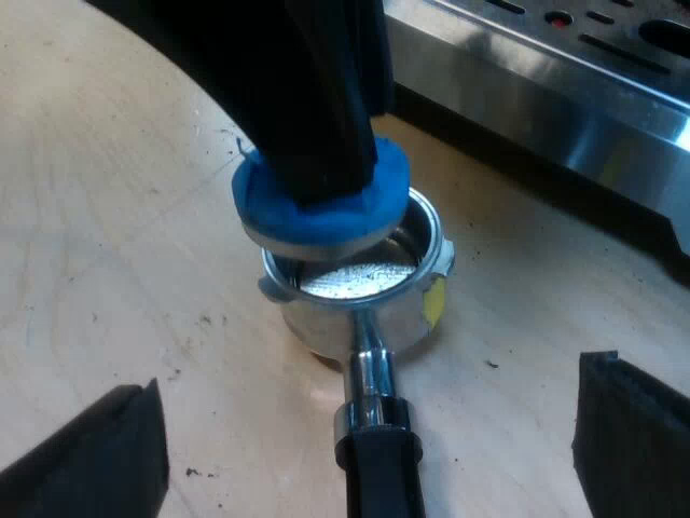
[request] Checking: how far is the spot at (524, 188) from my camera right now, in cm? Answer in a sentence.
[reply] The distance from the camera to the spot at (524, 188) is 28.2 centimeters.
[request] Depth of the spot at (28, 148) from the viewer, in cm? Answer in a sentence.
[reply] Measured from the camera, the spot at (28, 148) is 30.7 centimeters away.
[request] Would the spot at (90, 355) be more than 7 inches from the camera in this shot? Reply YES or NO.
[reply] YES.
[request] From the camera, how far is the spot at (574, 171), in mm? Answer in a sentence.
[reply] Along the camera's viewing axis, the spot at (574, 171) is 251 millimeters out.
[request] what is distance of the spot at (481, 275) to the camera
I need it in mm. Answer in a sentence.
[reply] Along the camera's viewing axis, the spot at (481, 275) is 254 millimeters out.
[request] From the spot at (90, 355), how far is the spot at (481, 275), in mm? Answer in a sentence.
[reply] The direct distance between the spot at (90, 355) and the spot at (481, 275) works out to 147 millimeters.
